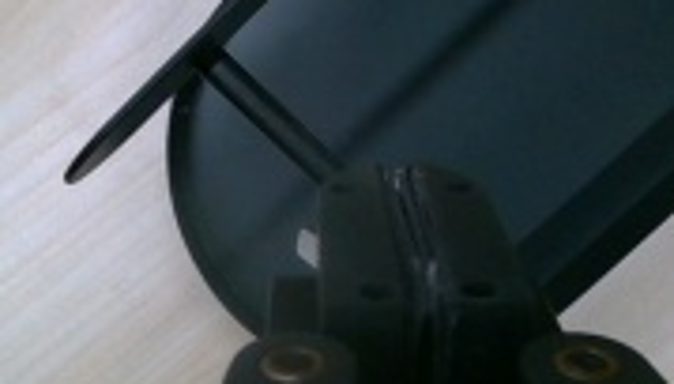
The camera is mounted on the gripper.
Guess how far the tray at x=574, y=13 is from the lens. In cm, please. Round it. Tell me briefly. Close to 30 centimeters.
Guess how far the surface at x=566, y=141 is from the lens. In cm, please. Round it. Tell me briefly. Close to 30 centimeters.
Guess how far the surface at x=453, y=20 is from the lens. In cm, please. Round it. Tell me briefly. Close to 29 centimeters.
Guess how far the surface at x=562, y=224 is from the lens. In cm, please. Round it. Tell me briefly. Close to 30 centimeters.
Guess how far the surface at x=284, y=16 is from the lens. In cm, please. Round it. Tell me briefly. Close to 29 centimeters.
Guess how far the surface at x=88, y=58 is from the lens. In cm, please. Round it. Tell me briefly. Close to 29 centimeters.
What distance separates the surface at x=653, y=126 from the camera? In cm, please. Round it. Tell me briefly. The depth is 30 centimeters.
